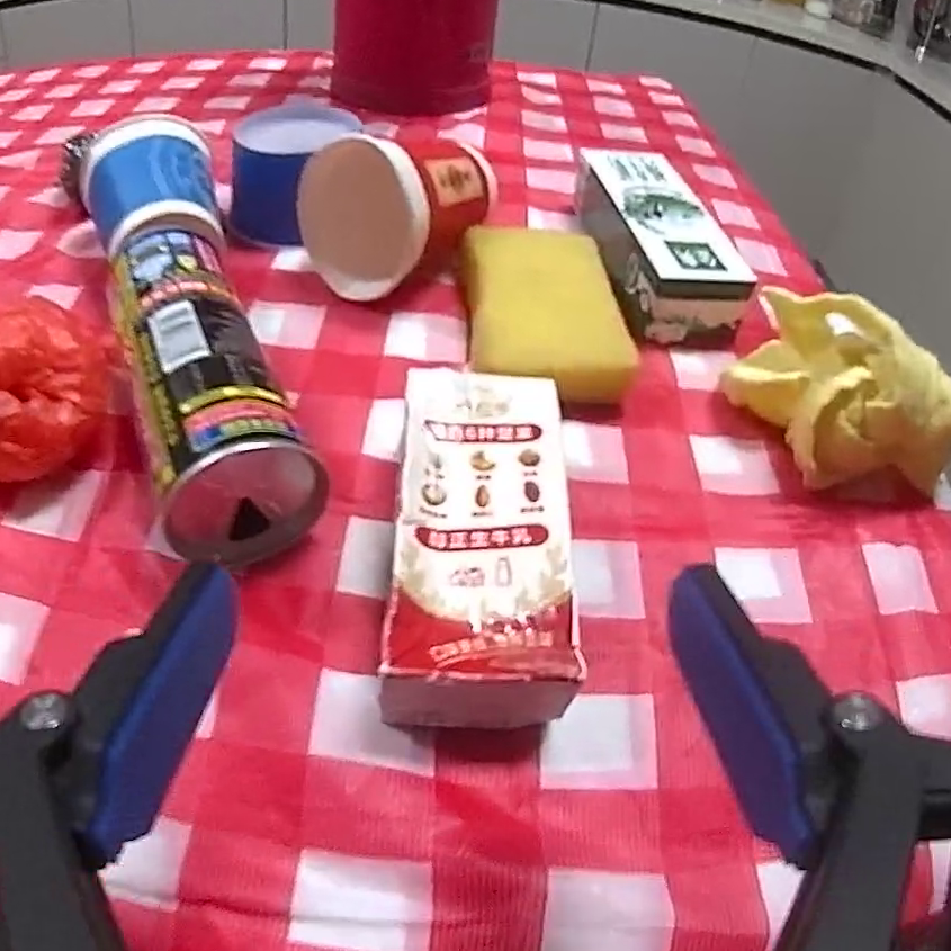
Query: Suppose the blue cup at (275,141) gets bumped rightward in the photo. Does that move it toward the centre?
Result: yes
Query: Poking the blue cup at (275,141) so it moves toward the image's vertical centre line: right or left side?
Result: left
